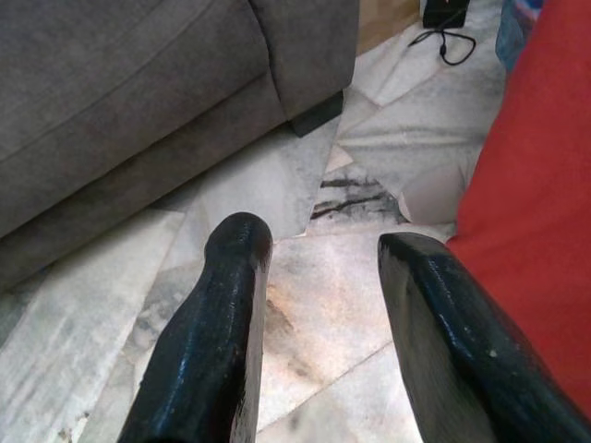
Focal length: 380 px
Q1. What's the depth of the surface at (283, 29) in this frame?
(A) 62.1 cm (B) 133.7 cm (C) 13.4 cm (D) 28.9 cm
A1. A

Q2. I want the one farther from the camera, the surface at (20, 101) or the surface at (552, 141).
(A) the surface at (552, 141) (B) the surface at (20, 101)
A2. B

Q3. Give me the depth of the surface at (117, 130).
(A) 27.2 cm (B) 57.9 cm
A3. B

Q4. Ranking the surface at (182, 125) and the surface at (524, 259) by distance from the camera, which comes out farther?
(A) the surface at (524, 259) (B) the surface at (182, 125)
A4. B

